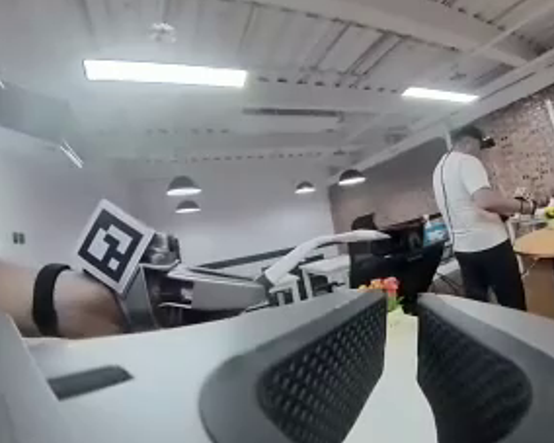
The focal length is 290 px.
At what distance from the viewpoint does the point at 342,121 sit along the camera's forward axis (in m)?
4.536

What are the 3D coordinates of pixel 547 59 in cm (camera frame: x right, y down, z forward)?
(299.2, -177.5, 203.4)

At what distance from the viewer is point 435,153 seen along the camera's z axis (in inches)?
164.67

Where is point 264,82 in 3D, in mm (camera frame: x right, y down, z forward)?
(-231, -1581, 3349)

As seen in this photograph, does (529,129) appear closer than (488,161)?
Yes

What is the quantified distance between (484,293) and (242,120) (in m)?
3.721

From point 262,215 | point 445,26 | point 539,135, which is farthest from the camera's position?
point 262,215

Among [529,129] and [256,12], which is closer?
[256,12]

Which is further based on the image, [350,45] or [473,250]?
[350,45]

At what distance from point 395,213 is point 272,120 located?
9.346 ft

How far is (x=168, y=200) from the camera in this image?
19.972ft

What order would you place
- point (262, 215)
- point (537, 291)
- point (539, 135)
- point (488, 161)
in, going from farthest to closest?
point (262, 215), point (488, 161), point (539, 135), point (537, 291)

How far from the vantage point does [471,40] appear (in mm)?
1931

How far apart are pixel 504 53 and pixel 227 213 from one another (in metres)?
5.294

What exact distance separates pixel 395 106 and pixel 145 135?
4.002 meters

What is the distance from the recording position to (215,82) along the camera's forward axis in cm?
226.3

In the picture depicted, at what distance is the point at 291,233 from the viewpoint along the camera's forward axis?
5.908m

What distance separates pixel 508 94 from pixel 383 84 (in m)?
1.899

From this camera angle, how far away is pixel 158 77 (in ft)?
6.932

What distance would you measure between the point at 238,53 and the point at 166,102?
1.457 metres

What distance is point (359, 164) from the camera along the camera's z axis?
18.199 feet

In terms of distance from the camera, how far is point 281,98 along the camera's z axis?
3.383m

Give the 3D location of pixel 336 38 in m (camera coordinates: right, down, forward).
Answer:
(0.468, -1.776, 2.521)
